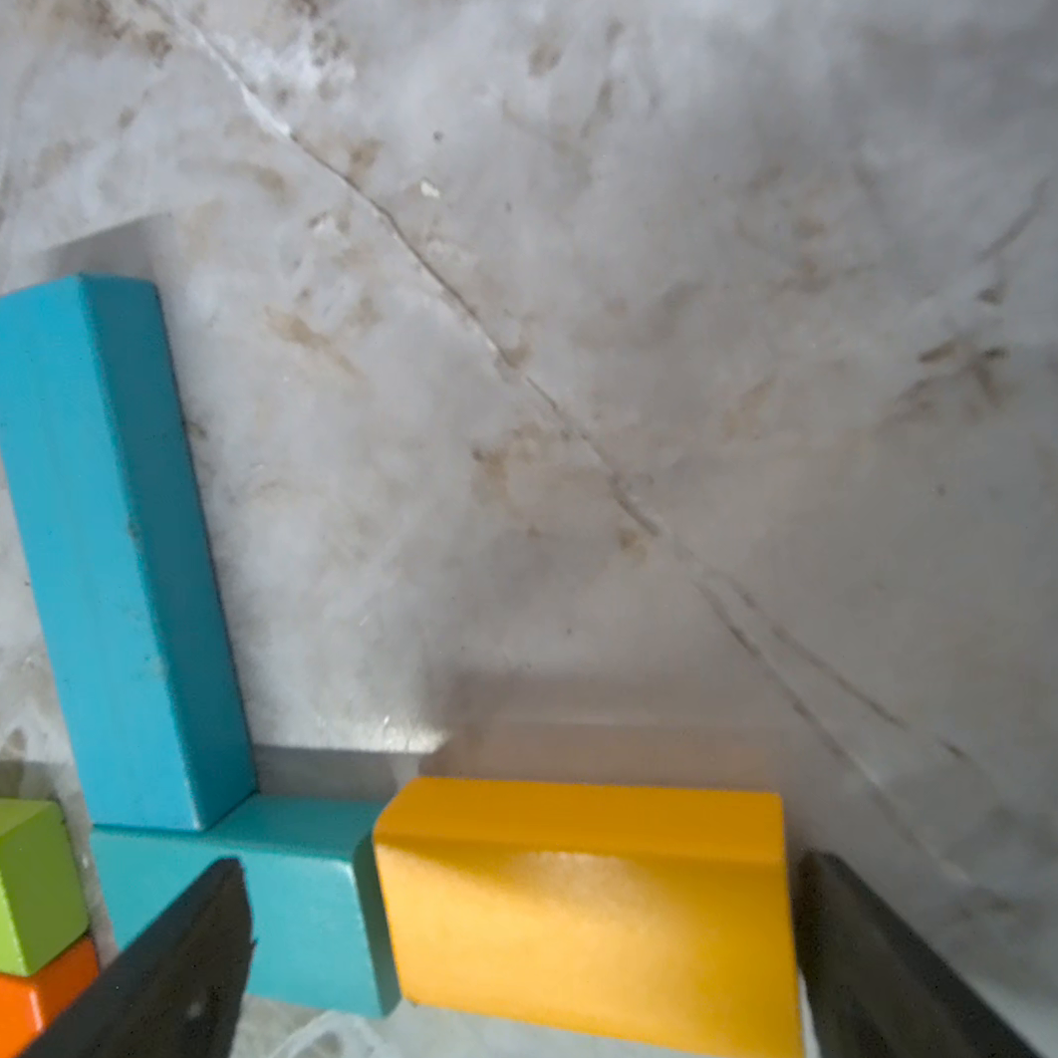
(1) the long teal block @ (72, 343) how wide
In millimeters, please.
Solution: 31mm
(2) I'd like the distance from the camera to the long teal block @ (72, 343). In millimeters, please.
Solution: 107mm
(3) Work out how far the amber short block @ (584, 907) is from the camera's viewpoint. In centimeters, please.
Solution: 9.2cm
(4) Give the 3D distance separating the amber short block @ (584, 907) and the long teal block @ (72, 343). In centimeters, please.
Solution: 11.1cm
